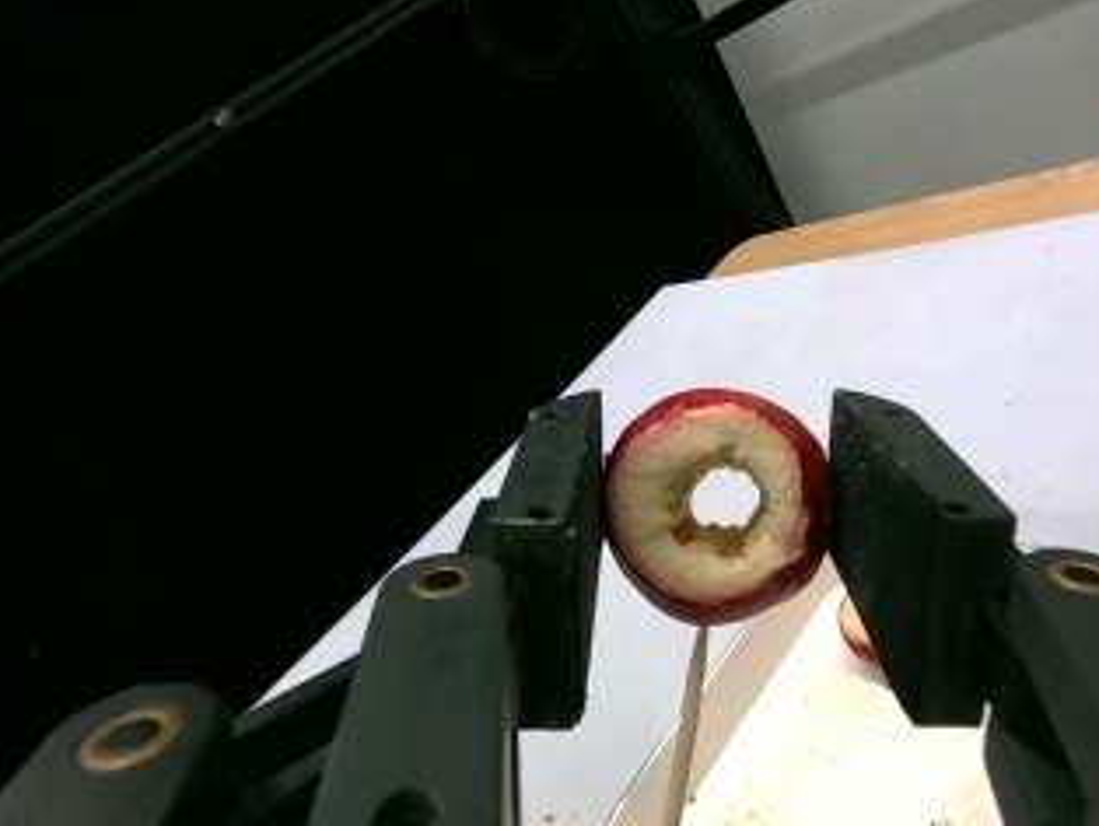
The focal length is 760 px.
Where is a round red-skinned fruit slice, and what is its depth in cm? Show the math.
Pixel: (712, 572)
Edge pixels: (717, 390), (717, 621)
Size in pixels = 621 - 390 = 231 px
Real size ≈ 2.5 cm
Distance = focal length * real size / size in pixels = 760 * 2.5 / 231 = 8.2 cm
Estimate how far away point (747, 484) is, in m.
0.360
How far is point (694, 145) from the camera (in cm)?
140.6
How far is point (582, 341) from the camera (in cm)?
133.5
